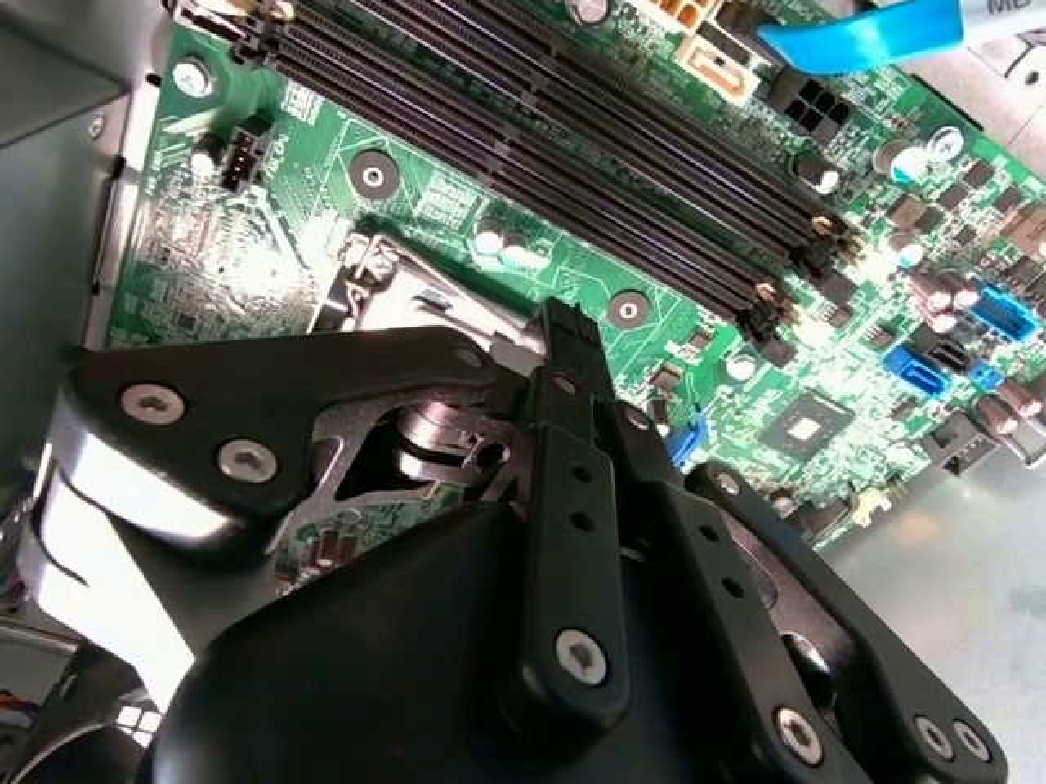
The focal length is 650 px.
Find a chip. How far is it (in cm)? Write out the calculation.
Location: (811, 420)
Opposite edges: (780, 451), (832, 402)
Size in the image = √((832 - 780)² + (451 - 402)²) = 71 px
Actual size ≈ 2.2 cm
Depth = focal length · actual size / size in the image = 650 · 2.2 / 71 = 20.1 cm
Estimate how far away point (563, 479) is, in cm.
9.0
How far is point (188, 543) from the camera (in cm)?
6.8
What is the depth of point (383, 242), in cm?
16.3
